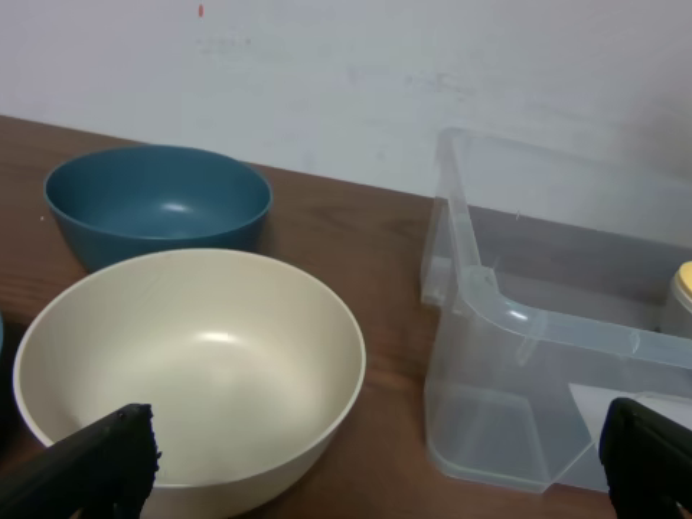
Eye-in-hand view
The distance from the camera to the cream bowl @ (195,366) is 30.8cm.
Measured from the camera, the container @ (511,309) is 19.4cm away.
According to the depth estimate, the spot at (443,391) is 24.6cm from the camera.
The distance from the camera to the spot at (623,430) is 8.5cm.
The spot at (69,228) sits 32.2cm from the camera.
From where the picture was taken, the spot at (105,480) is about 8.0cm away.
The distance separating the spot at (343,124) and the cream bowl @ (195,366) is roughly 39.4cm.
